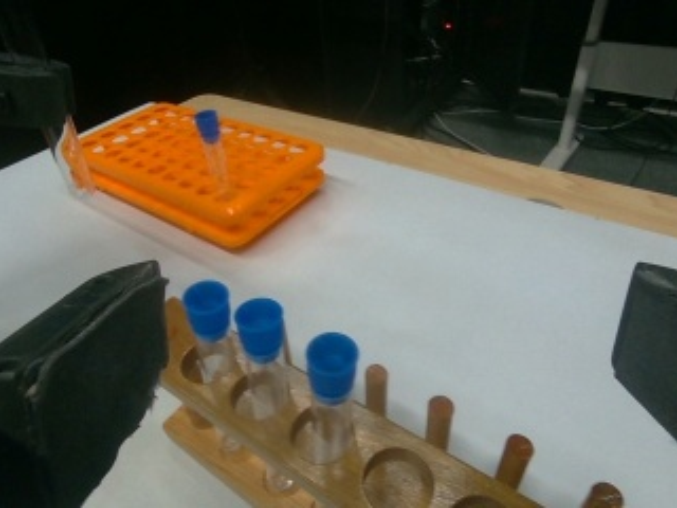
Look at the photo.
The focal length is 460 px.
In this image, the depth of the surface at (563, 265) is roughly 0.340 metres.
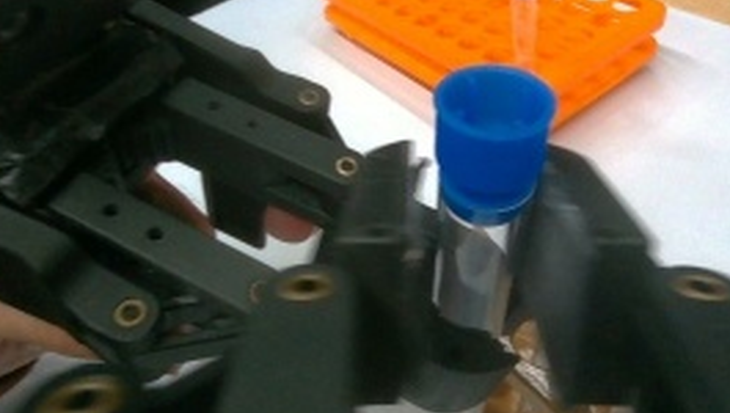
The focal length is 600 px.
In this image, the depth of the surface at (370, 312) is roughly 0.077 metres.
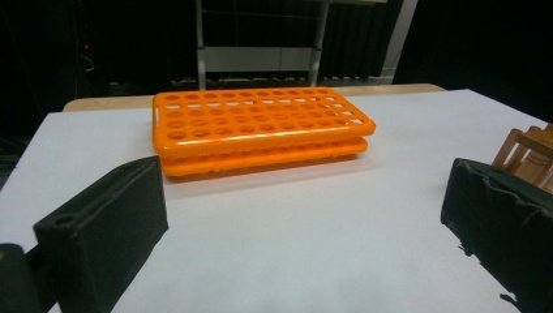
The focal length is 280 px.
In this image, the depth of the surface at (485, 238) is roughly 0.073 metres.
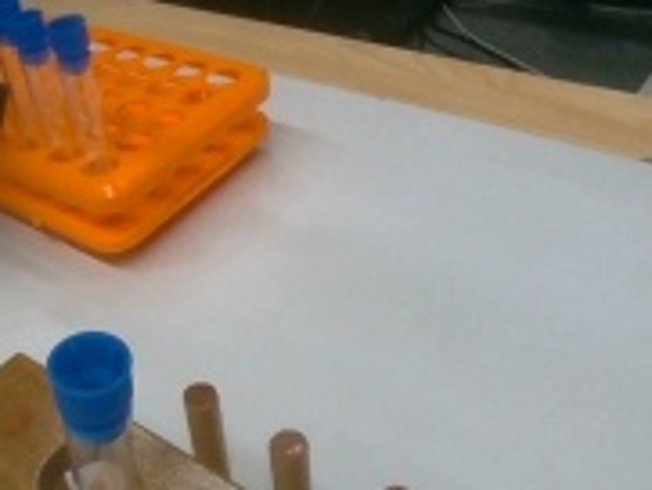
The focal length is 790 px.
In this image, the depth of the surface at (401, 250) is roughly 0.359 metres.
